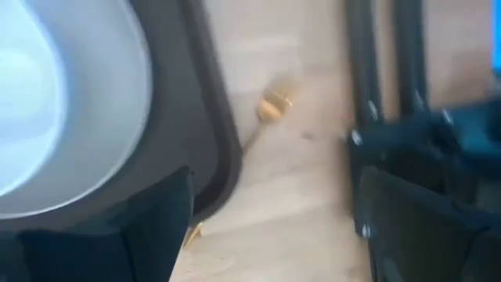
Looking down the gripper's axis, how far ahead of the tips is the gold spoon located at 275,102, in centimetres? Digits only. 15.2
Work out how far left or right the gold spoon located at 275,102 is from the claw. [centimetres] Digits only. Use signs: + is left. -1.6
